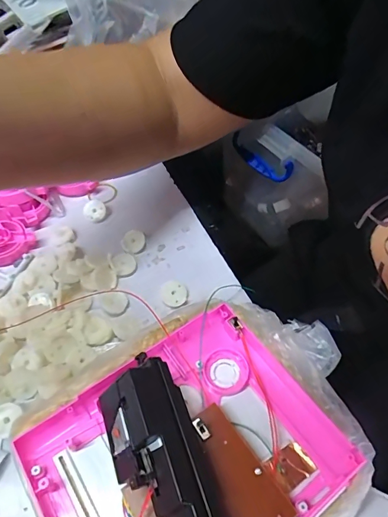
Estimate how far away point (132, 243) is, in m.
0.362
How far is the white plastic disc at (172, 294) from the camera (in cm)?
33.4
